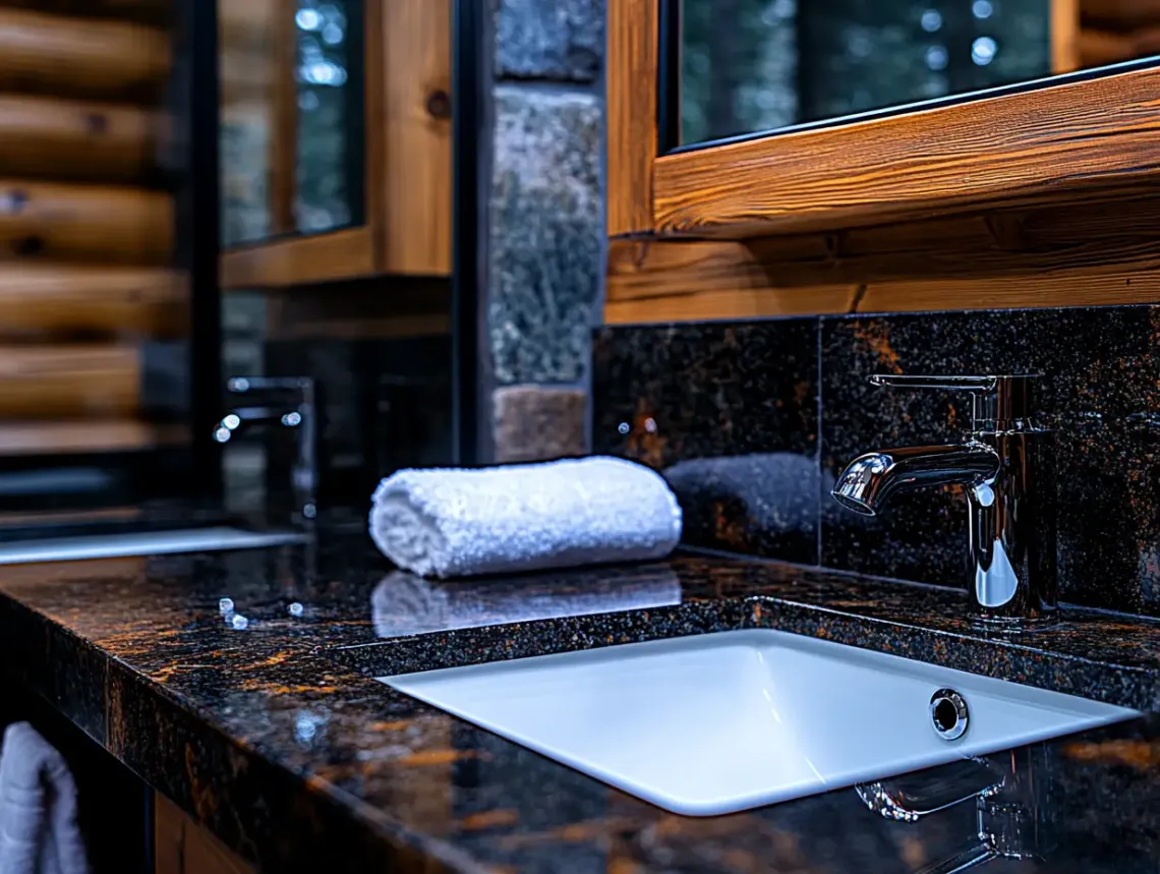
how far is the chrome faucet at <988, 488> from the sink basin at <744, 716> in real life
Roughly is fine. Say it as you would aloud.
Twenty-two centimetres.
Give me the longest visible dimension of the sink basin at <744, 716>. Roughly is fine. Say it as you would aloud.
Forty-eight centimetres.
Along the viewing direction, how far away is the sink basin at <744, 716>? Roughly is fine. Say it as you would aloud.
One hundred forty-five centimetres.
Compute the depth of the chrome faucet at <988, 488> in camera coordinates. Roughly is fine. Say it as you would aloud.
One hundred forty centimetres.
